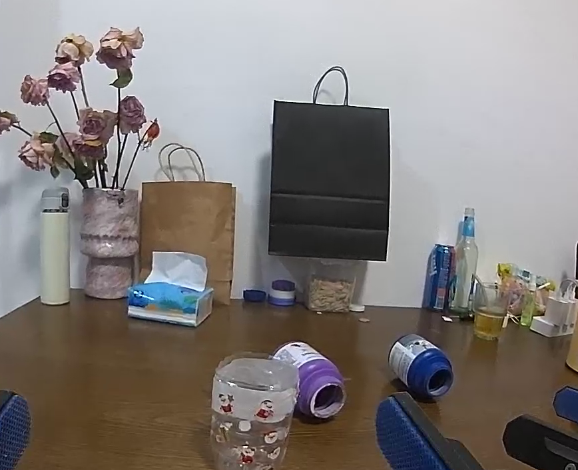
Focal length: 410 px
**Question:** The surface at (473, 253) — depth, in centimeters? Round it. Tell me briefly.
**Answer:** The surface at (473, 253) appears at a camera distance of 100 centimeters.

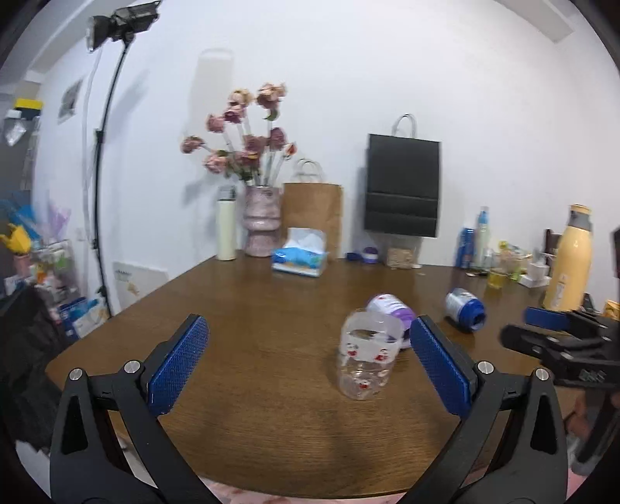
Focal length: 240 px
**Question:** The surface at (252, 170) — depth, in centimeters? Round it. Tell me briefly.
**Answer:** The surface at (252, 170) appears at a camera distance of 74 centimeters.

